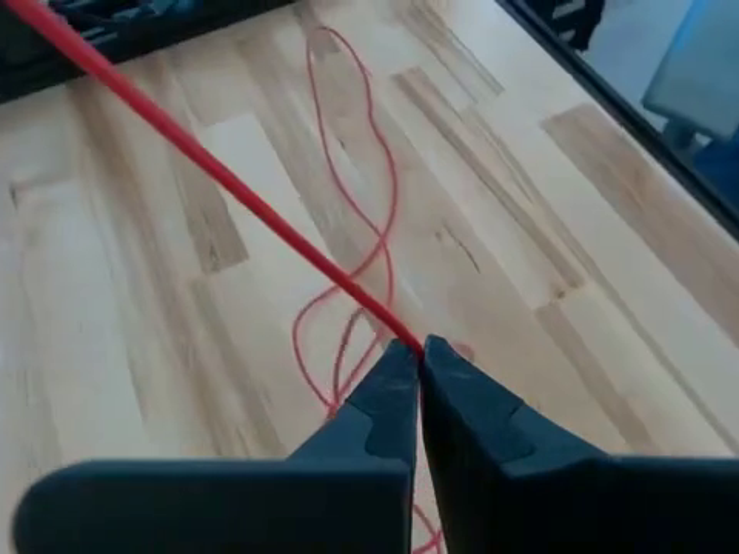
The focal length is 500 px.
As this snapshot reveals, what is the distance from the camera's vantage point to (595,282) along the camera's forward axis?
299 millimetres

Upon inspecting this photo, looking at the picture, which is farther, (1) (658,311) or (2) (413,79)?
(2) (413,79)

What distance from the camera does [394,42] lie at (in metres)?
0.408

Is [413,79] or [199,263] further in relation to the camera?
[413,79]

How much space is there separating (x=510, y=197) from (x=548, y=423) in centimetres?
28.1

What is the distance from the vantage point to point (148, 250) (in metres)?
0.327

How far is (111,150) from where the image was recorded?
1.210ft

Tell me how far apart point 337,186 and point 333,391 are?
0.141m

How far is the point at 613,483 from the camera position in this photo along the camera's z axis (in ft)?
0.117

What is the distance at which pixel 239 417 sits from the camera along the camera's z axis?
273 mm

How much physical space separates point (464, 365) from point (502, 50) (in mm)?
375

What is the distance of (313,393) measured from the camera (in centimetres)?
27.7

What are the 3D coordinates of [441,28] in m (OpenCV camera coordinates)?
(0.060, -0.207, 0.414)

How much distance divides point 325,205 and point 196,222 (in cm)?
8.7

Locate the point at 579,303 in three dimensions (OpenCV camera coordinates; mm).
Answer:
(125, 16, 294)

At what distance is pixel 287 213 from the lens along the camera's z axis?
0.335m

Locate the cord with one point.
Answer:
(379, 307)

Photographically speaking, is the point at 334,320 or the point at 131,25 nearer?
the point at 334,320
